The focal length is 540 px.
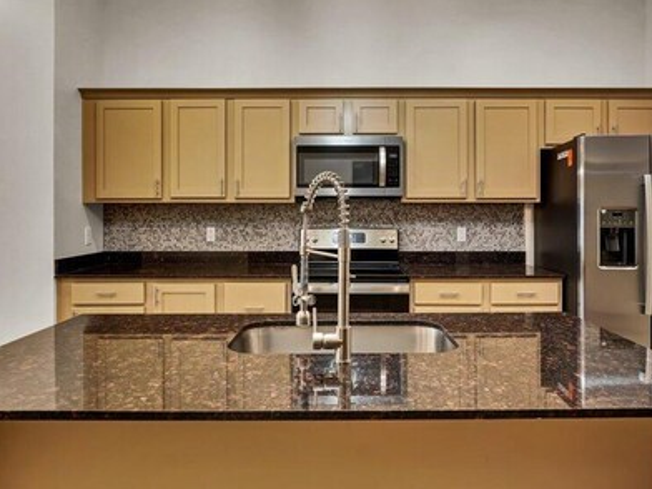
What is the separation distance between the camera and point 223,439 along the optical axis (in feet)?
4.61

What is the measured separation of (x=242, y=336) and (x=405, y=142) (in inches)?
94.4

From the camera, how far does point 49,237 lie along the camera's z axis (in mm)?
3483

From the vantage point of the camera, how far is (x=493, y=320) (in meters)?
1.95

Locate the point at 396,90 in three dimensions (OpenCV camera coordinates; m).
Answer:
(0.50, -1.09, 3.75)

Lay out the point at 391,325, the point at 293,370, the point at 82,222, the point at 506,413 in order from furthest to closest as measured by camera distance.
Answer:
the point at 82,222
the point at 391,325
the point at 293,370
the point at 506,413

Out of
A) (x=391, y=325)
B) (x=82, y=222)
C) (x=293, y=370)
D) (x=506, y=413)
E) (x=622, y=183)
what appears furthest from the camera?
(x=82, y=222)

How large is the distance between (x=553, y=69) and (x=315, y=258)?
2.33m

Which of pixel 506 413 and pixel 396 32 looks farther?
pixel 396 32

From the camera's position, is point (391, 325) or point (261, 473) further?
point (391, 325)

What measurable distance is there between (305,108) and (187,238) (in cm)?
136

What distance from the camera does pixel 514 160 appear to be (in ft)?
12.4

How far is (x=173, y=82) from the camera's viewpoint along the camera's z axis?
412cm

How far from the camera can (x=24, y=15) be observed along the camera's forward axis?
3421 mm

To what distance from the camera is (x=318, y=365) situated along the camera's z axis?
4.53 feet

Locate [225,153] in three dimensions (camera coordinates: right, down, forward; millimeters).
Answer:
(-706, -646, 3814)

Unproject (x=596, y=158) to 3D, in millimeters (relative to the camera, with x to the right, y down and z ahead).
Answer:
(1607, -512, 3131)

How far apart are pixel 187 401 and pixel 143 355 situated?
420mm

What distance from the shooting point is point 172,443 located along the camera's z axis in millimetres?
1408

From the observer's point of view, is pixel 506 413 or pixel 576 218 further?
pixel 576 218

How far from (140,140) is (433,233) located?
7.39ft

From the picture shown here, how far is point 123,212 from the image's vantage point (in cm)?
419

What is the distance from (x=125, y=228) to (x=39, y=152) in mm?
915
